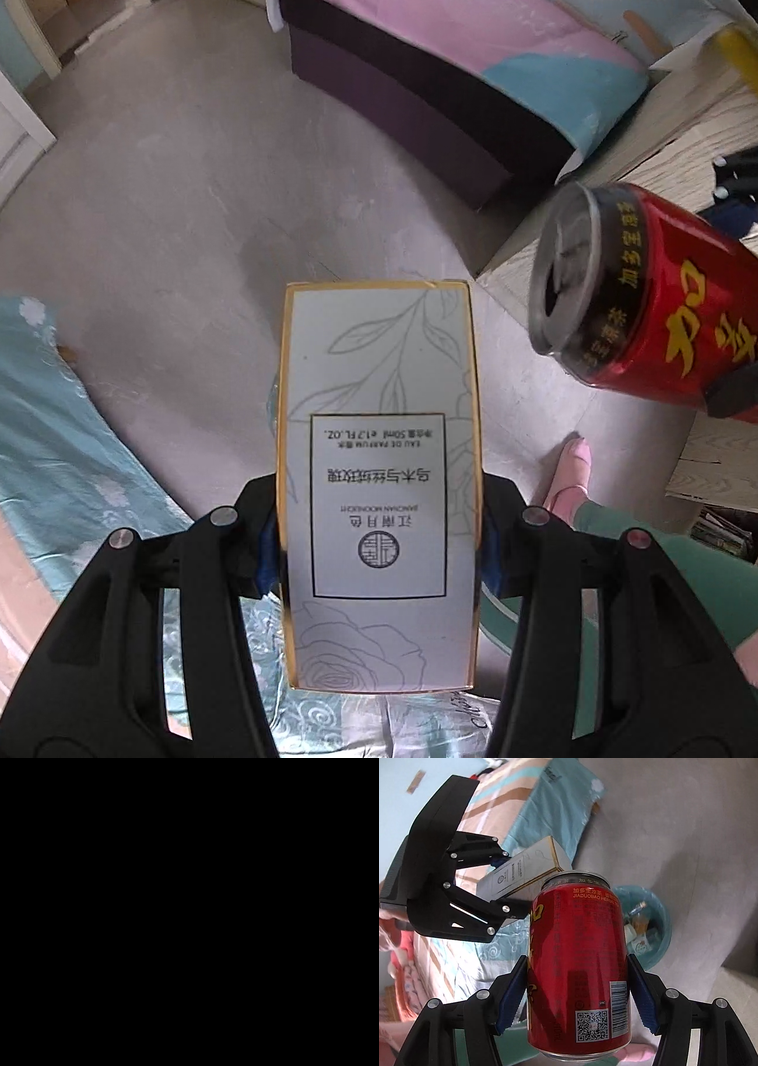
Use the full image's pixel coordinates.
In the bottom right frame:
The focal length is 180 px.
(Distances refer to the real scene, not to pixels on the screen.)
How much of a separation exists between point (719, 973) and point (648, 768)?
108.9 cm

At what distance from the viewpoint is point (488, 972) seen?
22.92 inches

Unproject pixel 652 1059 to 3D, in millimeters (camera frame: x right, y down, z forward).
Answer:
(361, 654, 536)

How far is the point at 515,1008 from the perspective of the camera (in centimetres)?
8.5

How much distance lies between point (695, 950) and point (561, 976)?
666 millimetres

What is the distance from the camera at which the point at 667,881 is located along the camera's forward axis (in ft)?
2.072

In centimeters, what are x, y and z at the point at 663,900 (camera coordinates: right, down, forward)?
(36.6, -4.7, 63.2)

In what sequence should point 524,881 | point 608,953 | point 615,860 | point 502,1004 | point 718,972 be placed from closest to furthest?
point 502,1004
point 608,953
point 524,881
point 718,972
point 615,860

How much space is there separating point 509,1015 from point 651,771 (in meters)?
1.153

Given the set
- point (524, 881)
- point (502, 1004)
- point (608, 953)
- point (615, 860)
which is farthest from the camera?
point (615, 860)

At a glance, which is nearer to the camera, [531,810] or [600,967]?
[600,967]

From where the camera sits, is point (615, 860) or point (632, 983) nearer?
point (632, 983)

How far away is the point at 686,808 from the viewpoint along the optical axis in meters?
0.598

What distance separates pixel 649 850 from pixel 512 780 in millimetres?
640

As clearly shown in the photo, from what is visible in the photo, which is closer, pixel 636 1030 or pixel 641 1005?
pixel 641 1005

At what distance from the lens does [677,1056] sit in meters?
0.040

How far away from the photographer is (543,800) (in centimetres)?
53.1

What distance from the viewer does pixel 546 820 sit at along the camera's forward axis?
1.855ft

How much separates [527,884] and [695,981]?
70.0 cm

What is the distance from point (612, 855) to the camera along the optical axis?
0.768 m

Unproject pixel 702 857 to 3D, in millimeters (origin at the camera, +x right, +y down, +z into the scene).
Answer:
(531, -222, 559)

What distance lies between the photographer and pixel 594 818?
844mm

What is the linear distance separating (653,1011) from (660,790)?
0.985 metres
